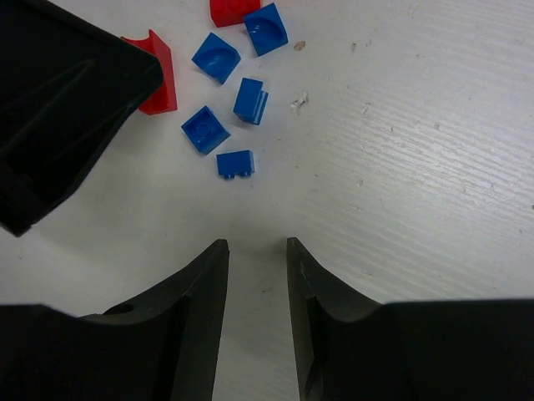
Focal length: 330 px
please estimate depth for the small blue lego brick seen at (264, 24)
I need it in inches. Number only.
5.9
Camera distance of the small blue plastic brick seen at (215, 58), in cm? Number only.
15.3
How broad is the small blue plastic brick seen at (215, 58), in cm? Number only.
1.8
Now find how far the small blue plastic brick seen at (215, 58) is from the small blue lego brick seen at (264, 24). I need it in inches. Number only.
1.1
